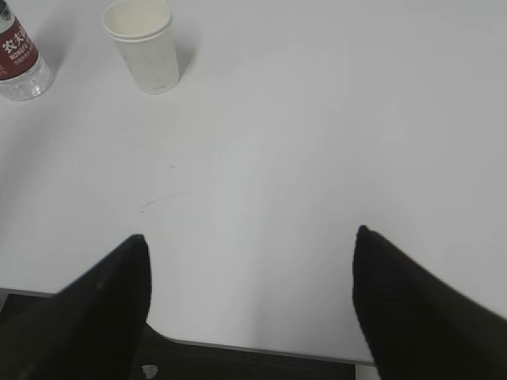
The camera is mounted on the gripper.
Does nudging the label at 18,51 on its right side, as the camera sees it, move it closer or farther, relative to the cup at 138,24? farther
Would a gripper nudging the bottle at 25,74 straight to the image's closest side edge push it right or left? left
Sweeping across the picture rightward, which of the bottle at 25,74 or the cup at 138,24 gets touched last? the cup
